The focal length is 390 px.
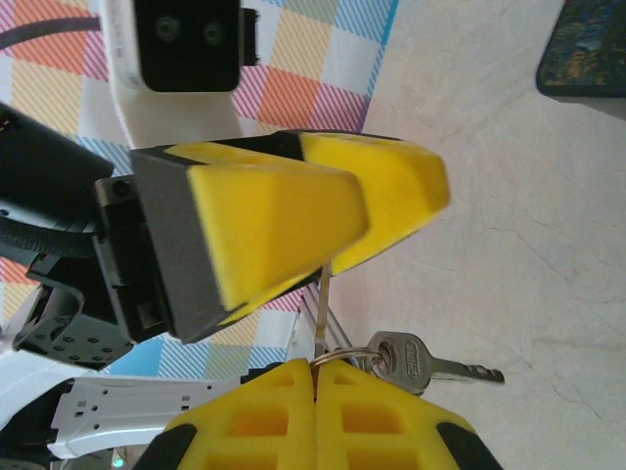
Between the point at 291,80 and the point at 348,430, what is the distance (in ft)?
2.084

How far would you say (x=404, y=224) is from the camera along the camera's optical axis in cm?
12.0

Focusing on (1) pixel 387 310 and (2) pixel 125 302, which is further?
(1) pixel 387 310

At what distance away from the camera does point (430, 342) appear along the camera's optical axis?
382 millimetres

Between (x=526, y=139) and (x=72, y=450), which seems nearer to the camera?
(x=526, y=139)

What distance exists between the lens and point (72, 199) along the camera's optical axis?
17.8cm

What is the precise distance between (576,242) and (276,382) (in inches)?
10.24

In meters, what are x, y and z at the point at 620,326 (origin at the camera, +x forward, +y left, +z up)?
(0.224, -0.184, -0.053)

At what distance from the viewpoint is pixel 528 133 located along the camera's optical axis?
1.012 feet

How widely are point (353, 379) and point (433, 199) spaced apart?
0.195ft

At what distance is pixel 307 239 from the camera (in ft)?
0.279

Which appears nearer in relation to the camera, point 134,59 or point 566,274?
point 134,59

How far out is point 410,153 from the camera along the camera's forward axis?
11.4cm

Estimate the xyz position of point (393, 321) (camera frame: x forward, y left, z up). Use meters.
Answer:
(0.451, -0.100, -0.100)

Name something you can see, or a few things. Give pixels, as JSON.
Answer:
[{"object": "key", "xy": [410, 361]}]

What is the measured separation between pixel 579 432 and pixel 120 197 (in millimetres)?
288

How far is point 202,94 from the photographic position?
0.502 feet

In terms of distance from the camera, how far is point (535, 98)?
0.308 metres
